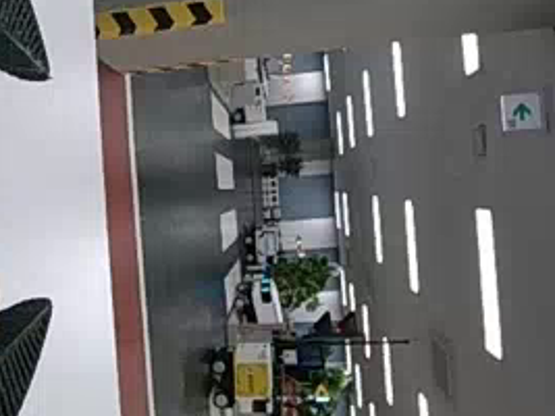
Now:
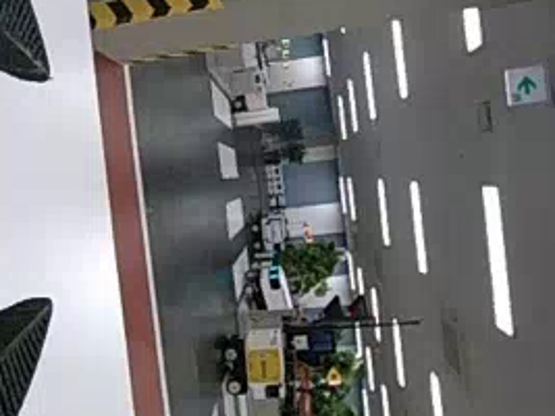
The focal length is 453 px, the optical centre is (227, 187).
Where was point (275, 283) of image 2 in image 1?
[266, 297]
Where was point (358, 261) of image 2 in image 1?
[350, 276]
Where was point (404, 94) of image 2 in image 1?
[401, 113]
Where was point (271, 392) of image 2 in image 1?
[258, 406]
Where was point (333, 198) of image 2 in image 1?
[328, 213]
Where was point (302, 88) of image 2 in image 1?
[301, 102]
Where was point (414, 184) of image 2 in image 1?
[408, 203]
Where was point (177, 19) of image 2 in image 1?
[181, 33]
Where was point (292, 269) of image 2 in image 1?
[283, 282]
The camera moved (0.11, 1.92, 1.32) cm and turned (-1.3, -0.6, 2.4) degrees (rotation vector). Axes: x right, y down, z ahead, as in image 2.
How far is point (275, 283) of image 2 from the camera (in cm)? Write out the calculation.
In image 1: (266, 297)
Lens distortion: small
With the camera's turn undone = (266, 297) rotated by (1.3, 0.6, -2.4) degrees = (275, 284)
Parallax in y = 284 − 283 = 1 px, too small to triangulate
Depth ≈ 731.5 cm
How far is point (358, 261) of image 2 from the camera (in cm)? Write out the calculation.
In image 1: (350, 276)
Lens distortion: small
With the camera's turn undone = (350, 276) rotated by (1.3, 0.6, -2.4) degrees = (358, 260)
Parallax in y = 260 − 261 = -1 px, too small to triangulate
Depth ≈ 1018.5 cm
